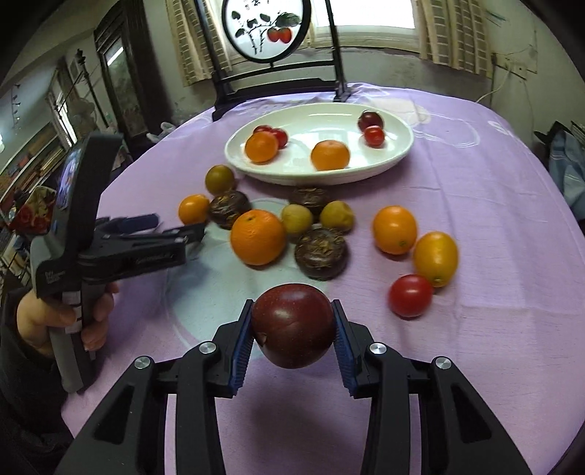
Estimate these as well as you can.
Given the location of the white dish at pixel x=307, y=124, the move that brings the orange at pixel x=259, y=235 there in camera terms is 4.9 centimeters right, 20.2 centimeters up and 17.7 centimeters forward.
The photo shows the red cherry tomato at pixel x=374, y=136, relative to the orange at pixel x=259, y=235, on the right.
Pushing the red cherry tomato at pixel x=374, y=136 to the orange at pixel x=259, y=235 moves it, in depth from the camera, closer
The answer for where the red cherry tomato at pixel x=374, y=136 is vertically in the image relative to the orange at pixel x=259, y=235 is up.
